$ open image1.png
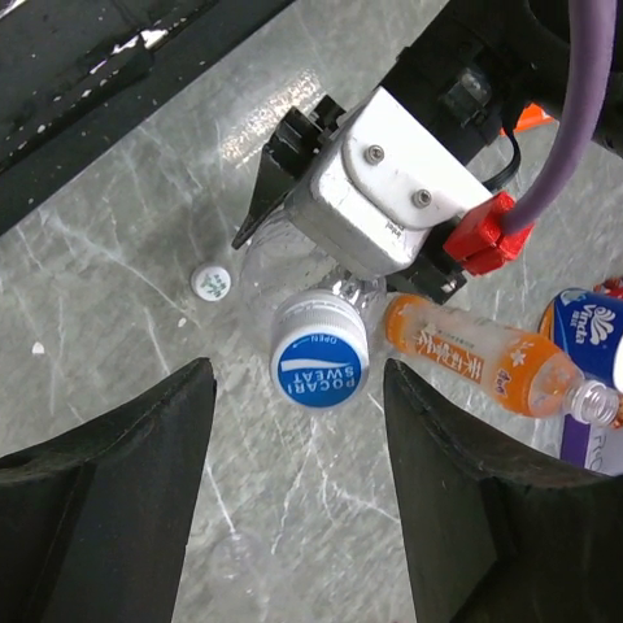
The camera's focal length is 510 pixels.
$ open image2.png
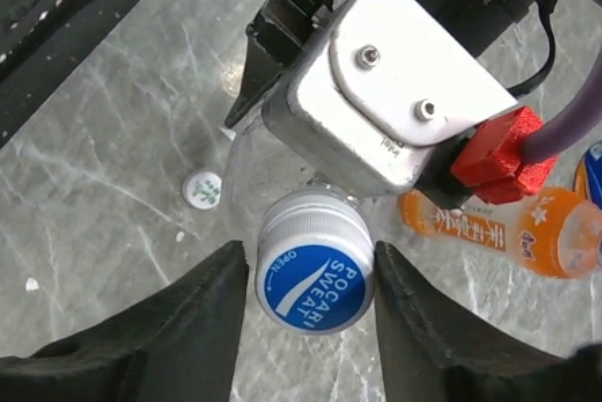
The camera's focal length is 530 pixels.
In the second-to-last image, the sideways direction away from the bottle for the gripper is left.
